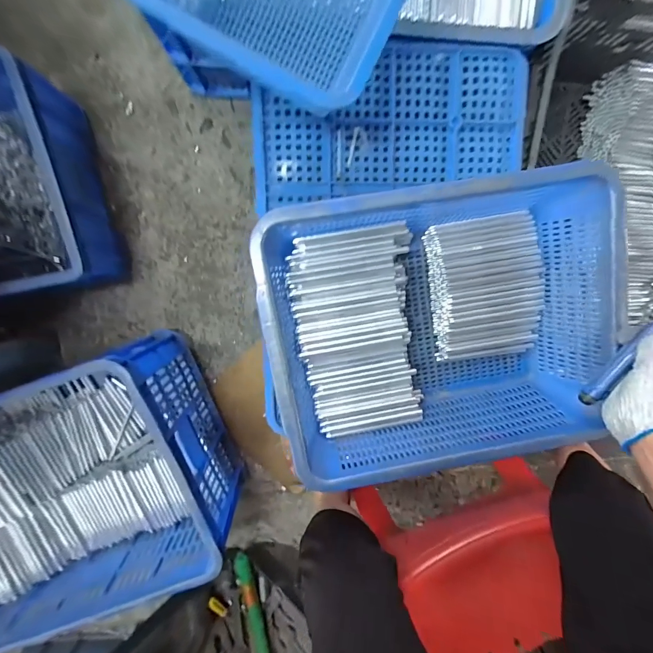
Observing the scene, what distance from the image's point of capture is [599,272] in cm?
42.3

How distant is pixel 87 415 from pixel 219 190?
0.582 metres

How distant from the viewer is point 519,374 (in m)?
0.557

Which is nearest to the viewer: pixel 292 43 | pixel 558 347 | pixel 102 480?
pixel 292 43

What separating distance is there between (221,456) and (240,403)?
12.2cm

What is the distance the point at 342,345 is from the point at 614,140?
2.320 feet

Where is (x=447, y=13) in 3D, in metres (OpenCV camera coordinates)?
(0.171, -0.442, 0.472)

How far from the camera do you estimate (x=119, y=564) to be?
2.272 feet

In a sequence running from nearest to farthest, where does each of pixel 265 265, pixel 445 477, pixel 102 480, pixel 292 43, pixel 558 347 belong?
pixel 265 265 → pixel 292 43 → pixel 558 347 → pixel 102 480 → pixel 445 477

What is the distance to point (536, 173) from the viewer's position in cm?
44.9

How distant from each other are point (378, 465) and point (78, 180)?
2.306 ft

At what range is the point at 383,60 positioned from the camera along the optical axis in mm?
472

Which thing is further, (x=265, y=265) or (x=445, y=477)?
(x=445, y=477)

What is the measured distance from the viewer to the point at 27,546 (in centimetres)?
68.5

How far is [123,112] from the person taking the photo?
2.290 ft

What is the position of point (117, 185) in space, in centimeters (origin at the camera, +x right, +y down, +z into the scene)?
(-43.5, -29.2, 69.5)

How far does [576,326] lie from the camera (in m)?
0.470

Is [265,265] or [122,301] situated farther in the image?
[122,301]

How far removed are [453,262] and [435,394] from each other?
21.1 centimetres

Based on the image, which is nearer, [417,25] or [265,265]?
[265,265]

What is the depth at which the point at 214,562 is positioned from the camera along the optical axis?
0.569 metres

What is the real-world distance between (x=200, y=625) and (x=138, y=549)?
0.889 feet

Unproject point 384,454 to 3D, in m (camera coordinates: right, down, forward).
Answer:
(0.079, 0.174, 0.453)
